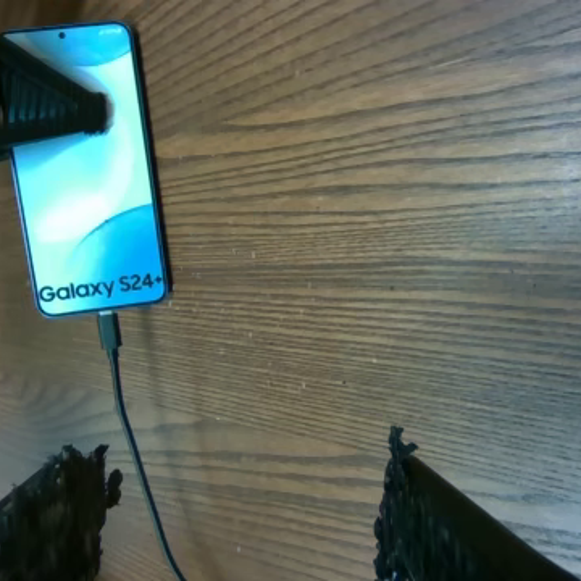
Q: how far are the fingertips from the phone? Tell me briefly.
It's 9.5 inches.
